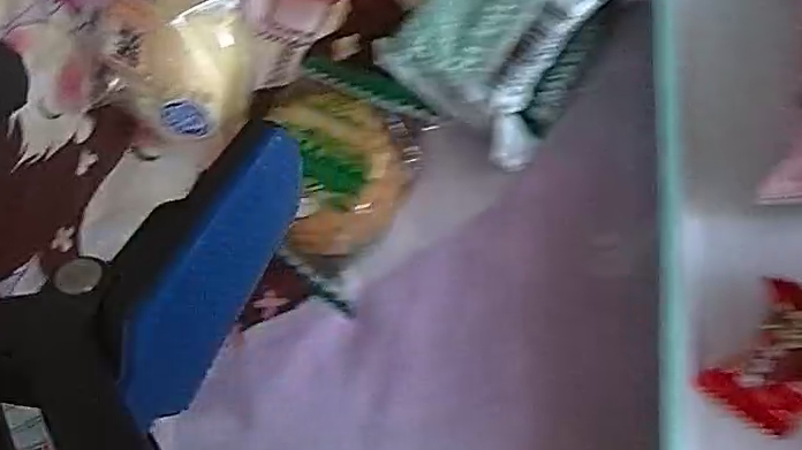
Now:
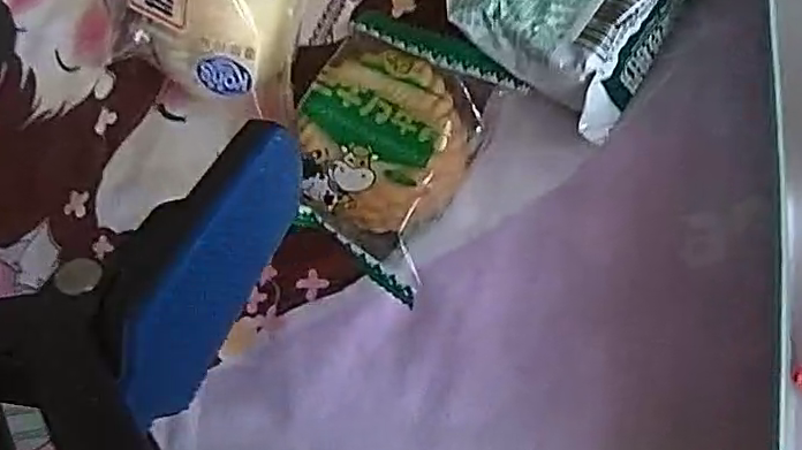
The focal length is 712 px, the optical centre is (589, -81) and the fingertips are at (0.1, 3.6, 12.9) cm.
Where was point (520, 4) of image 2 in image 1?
[440, 46]
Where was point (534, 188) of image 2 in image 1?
[461, 212]
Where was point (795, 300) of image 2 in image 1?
[697, 312]
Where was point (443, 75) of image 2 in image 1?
[378, 112]
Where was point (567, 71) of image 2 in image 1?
[481, 107]
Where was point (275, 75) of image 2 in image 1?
[234, 116]
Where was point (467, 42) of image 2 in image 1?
[395, 82]
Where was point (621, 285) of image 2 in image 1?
[538, 300]
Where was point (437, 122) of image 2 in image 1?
[370, 155]
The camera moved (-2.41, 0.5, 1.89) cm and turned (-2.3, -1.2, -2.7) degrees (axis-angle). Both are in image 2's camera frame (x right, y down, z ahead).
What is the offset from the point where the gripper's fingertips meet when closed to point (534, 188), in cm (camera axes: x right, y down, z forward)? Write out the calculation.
Same point in image 1: (461, 212)
Lens distortion: too large to triangulate
Depth by eye: about 19.0 cm
Right of the camera: about -1.6 cm
Down from the camera: about 7.6 cm
Offset = (right, down, depth) - fingertips = (-1.6, 7.6, 19.0) - (0.1, 3.6, 12.9) = (-1.7, 4.0, 6.1) cm
Would the fingertips close on that exact spot? no
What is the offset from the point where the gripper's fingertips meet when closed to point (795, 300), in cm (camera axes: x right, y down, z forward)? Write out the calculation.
Same point in image 1: (697, 312)
Lens distortion: too large to triangulate
Depth by eye: about 15.4 cm
Right of the camera: about 5.2 cm
Down from the camera: about 9.5 cm
Offset = (right, down, depth) - fingertips = (5.2, 9.5, 15.4) - (0.1, 3.6, 12.9) = (5.1, 5.9, 2.5) cm
Would the fingertips close on that exact spot? no
